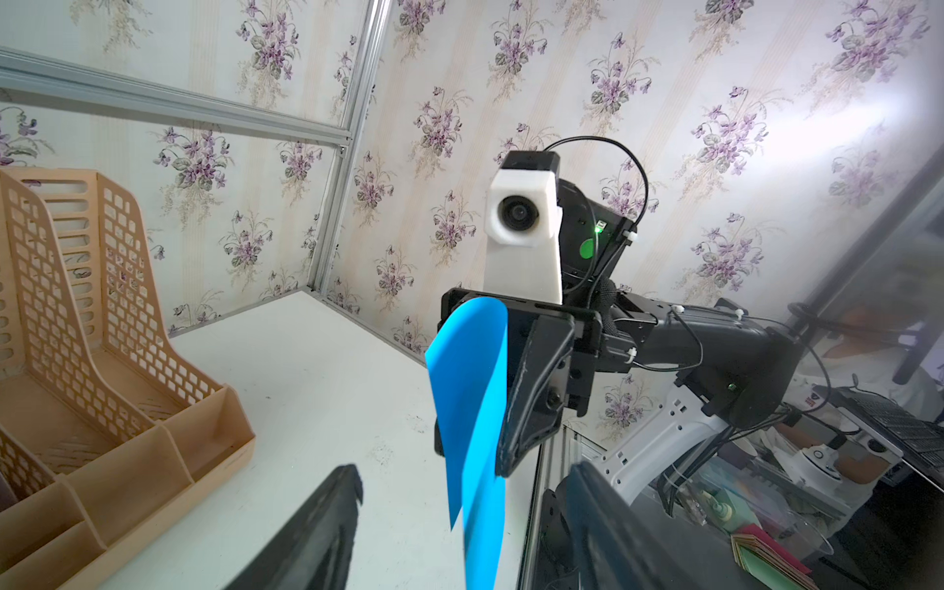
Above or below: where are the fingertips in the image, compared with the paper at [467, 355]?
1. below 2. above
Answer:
1. below
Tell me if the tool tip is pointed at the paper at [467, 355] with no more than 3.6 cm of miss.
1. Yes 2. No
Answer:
1. Yes
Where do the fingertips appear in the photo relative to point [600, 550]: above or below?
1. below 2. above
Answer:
2. above
